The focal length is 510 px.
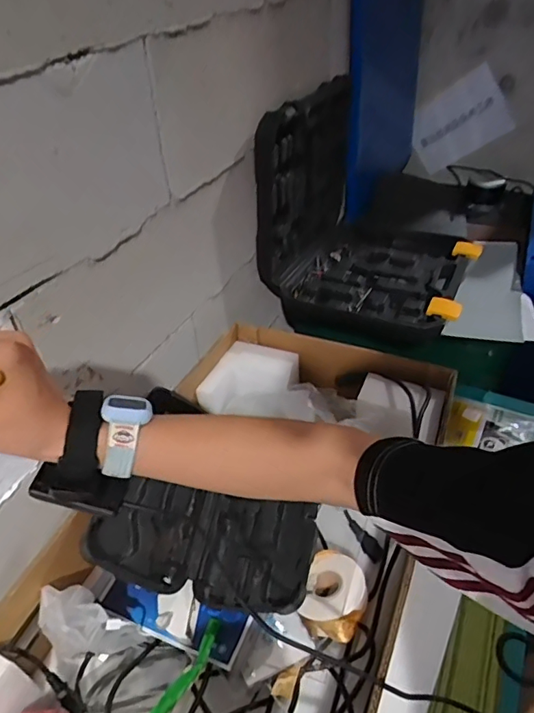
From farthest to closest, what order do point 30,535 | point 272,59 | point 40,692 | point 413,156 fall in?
point 413,156 → point 272,59 → point 30,535 → point 40,692

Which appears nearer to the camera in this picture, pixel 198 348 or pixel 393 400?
pixel 393 400

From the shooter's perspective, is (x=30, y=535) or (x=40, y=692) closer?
(x=40, y=692)

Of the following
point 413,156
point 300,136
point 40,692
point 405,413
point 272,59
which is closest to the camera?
point 40,692

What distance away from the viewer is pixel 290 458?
1.264 ft

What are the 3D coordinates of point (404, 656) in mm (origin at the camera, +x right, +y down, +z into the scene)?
(181, 392, 663)

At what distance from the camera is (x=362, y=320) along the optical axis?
995 millimetres

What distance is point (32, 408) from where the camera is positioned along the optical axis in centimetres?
35.2

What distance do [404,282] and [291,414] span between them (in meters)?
0.446

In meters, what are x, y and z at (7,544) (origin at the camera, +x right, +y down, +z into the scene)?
(-0.317, 0.229, 0.620)

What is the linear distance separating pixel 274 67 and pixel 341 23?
0.479 metres

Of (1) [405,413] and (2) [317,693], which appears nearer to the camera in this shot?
(2) [317,693]

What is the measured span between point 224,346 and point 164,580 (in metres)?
0.392

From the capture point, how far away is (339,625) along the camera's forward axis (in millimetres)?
597

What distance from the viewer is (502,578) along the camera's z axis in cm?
29.6

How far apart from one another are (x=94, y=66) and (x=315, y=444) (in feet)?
1.544

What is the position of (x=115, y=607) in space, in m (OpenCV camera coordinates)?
(-0.193, 0.318, 0.644)

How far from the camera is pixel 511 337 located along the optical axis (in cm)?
95.2

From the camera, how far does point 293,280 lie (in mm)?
1081

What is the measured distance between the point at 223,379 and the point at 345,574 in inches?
14.94

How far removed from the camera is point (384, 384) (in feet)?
2.567

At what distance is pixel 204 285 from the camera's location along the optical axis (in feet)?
2.881

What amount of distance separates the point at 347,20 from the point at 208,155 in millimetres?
569
